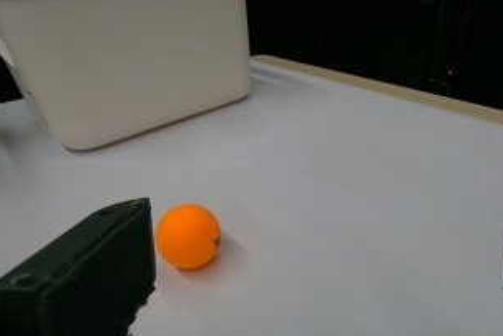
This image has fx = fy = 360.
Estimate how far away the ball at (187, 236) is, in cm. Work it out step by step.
Physical span ≈ 4.0 cm
Opposite edges: (187, 203), (187, 270)
Apparent span = 270 - 203 = 67 px
Depth = focal length × physical span / apparent span = 360 × 4.0 / 67 = 21.5 cm
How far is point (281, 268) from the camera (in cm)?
22.4
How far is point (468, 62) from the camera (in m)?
1.429
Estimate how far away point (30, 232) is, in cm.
27.0
